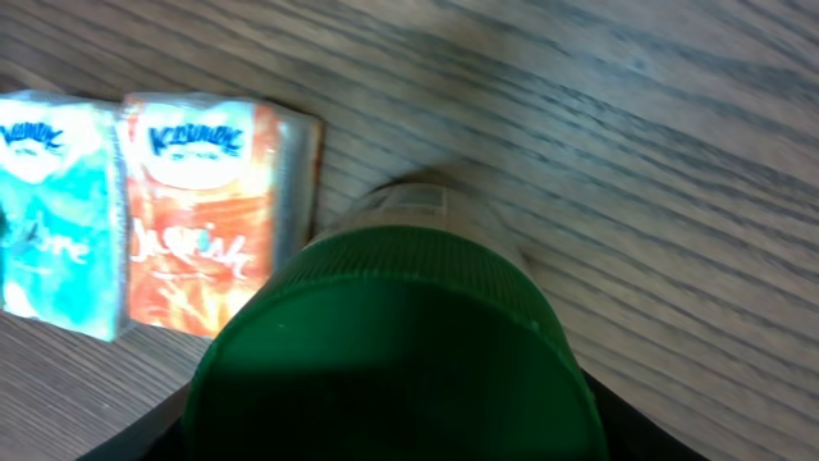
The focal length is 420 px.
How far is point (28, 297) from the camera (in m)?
0.135
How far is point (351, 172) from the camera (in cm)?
14.0
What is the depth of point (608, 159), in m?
0.127
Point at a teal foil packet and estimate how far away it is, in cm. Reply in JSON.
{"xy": [64, 229], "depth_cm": 12.5}
